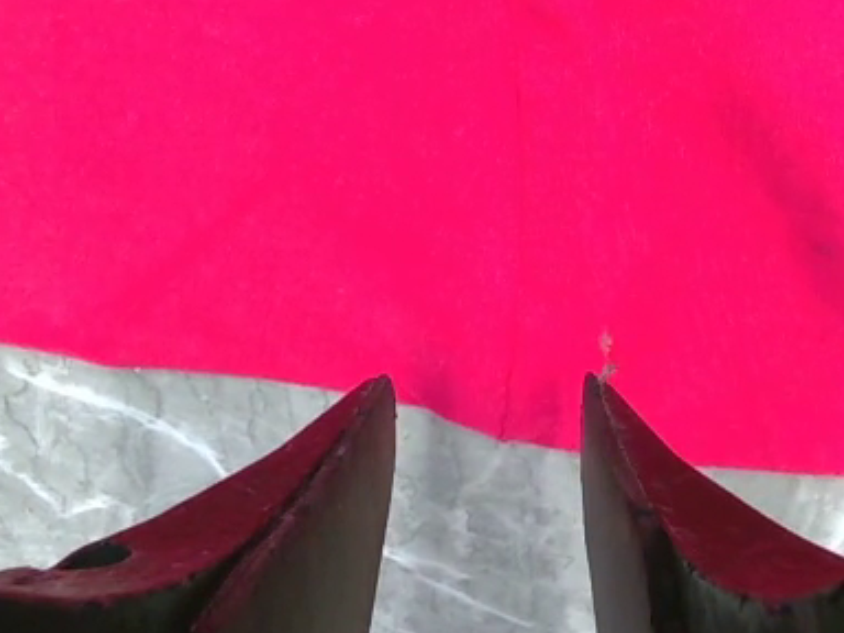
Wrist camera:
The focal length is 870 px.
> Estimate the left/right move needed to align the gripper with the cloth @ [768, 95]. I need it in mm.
right 54
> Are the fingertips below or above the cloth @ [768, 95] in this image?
below
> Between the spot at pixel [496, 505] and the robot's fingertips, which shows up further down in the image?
the spot at pixel [496, 505]
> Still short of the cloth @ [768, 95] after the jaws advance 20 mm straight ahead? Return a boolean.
true
